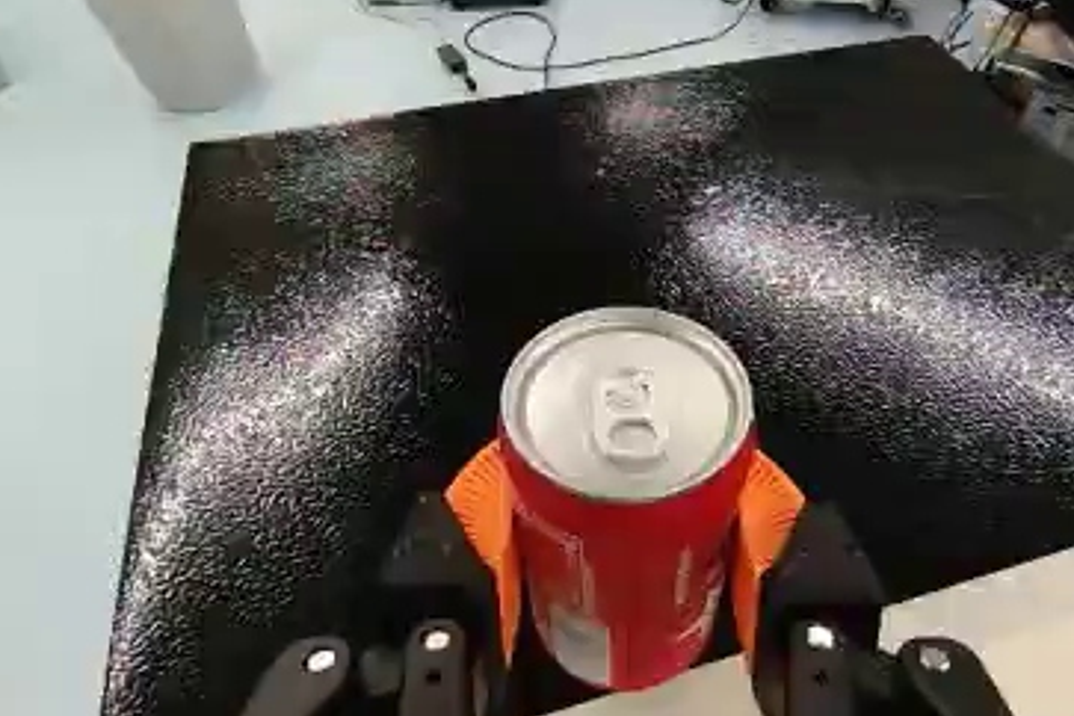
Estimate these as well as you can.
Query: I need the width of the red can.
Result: 5.0 centimetres
